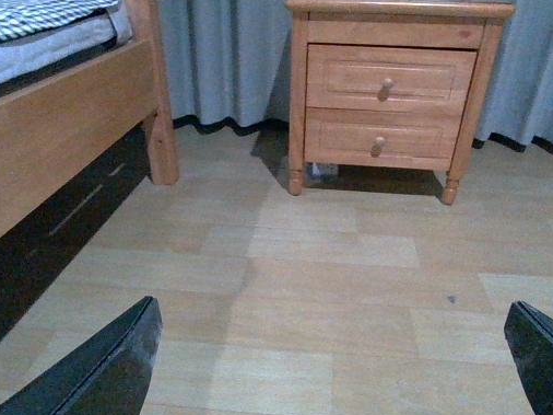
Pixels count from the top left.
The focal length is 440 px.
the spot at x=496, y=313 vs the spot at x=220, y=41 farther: The spot at x=220, y=41.
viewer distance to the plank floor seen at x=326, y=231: 40.7 inches.
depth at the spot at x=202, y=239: 39.3 inches.
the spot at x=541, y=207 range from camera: 44.3 inches.
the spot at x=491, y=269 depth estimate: 35.6 inches.
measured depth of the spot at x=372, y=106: 40.2 inches.
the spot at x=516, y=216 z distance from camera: 42.9 inches.
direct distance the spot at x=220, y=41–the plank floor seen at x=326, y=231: 26.2 inches.
